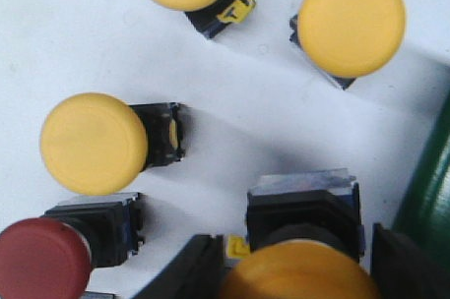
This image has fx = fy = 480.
Would the yellow button located at <93, 143> be too wide to fit between fingers spread 2 cm apart? Answer yes or no.
Answer:
yes
Considering the location of the yellow button located at <93, 143>, what displacement along the camera's left/right, up/down and forward/back would the red button located at <37, 262> need to reach it? (in cm)
Answer:
2.3 to the right; 4.4 up; 0.6 back
